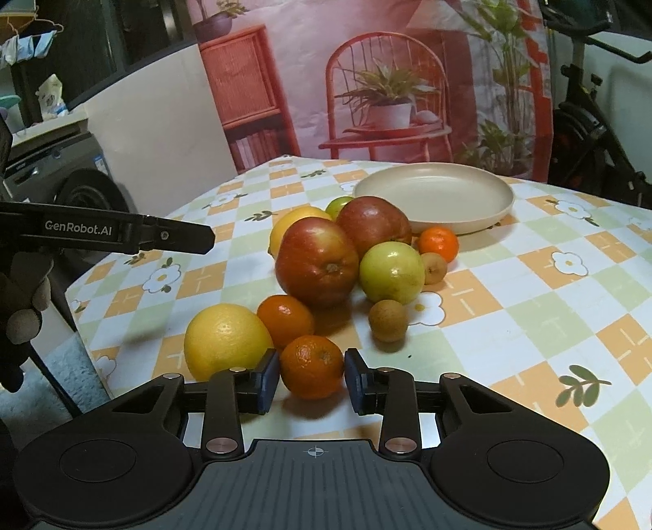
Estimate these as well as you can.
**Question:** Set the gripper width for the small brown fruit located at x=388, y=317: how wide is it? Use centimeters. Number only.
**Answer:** 2.5

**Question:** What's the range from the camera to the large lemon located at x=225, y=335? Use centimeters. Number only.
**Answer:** 15.7

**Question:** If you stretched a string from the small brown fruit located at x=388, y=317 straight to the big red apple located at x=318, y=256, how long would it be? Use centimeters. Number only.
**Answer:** 5.9

